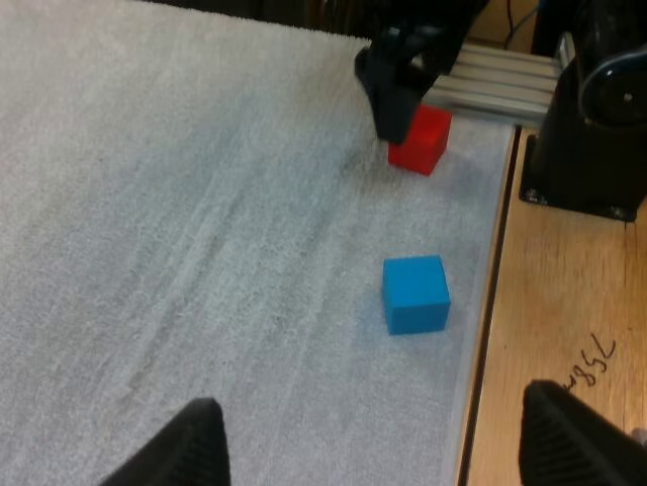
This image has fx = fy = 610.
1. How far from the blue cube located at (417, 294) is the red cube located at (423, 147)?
14.9cm
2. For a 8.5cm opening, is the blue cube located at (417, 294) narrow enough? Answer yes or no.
Yes
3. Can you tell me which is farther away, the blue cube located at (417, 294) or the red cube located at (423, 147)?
The red cube
